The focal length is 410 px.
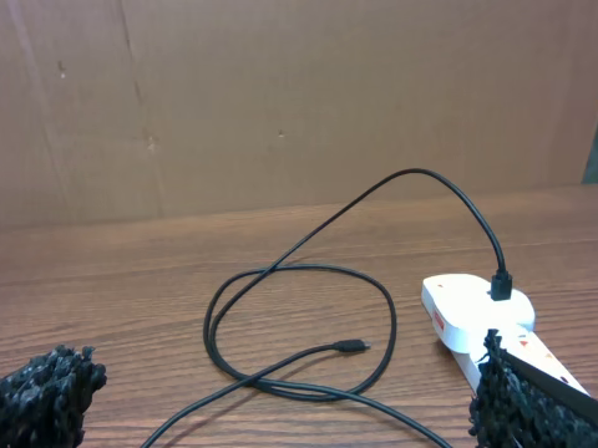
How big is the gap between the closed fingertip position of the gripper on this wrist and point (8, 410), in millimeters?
54

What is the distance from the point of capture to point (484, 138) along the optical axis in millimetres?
613

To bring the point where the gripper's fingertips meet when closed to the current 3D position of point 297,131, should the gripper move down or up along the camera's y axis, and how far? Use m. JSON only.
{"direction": "up", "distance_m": 0.171}

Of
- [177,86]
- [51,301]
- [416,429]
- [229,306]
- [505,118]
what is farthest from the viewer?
[505,118]

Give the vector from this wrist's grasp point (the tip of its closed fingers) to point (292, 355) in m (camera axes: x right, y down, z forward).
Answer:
(-0.003, 0.079, 0.256)

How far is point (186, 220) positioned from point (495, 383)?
1.865ft

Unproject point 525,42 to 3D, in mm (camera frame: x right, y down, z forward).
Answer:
(309, -248, 556)

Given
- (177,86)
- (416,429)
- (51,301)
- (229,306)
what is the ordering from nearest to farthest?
1. (416,429)
2. (229,306)
3. (51,301)
4. (177,86)

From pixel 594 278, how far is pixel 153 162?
57.4cm

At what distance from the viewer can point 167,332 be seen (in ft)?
1.270

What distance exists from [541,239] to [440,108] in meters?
0.226

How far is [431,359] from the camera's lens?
338 mm

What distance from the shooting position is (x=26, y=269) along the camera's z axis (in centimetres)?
51.4

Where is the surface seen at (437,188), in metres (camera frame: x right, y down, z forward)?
(0.217, -0.055, 0.637)

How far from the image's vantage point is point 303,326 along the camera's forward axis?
0.384 meters

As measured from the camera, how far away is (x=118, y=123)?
22.65 inches

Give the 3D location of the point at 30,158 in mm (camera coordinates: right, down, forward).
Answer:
(-401, -98, 588)

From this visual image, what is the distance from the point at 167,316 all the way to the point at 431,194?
0.437 meters

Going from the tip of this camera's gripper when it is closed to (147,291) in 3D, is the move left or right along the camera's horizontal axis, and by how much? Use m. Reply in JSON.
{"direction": "left", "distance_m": 0.168}

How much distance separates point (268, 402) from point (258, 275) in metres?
0.180

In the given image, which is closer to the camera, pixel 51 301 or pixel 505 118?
pixel 51 301

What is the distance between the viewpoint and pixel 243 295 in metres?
0.435

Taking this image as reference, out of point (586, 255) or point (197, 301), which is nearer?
point (197, 301)

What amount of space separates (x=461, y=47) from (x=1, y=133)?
66.4 cm

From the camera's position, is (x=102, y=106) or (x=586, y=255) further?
(x=102, y=106)

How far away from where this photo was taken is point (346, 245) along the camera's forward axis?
51.7 cm

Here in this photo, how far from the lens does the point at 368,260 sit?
483mm
